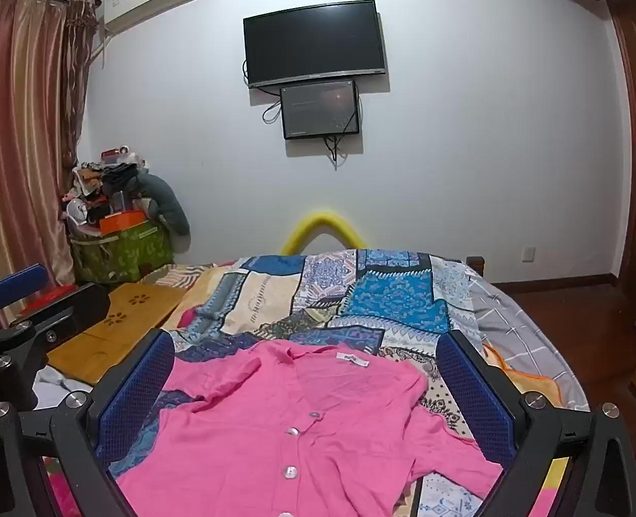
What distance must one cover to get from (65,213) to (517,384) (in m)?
2.25

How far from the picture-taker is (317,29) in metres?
1.29

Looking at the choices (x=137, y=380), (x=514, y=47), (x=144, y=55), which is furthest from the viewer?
(x=144, y=55)

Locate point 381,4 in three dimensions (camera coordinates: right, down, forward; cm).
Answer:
(36.6, -135.6, 124.5)

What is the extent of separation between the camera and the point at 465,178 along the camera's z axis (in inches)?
60.11

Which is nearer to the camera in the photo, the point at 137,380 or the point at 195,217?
the point at 137,380

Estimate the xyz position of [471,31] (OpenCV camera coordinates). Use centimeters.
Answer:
(86.3, -122.5, 122.5)

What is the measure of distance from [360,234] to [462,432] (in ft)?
4.62

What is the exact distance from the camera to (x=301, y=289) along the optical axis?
2.802ft

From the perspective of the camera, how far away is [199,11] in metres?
1.36

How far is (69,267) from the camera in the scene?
1.47 meters

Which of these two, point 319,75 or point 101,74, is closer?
point 319,75

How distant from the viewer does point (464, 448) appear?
0.31 meters

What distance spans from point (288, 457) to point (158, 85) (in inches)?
81.21

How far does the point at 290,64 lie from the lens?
137.8cm

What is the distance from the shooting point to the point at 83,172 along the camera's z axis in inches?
61.37

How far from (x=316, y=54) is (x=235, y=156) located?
72.1 centimetres

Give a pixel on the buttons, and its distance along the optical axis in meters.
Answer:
(290,472), 0.257 meters
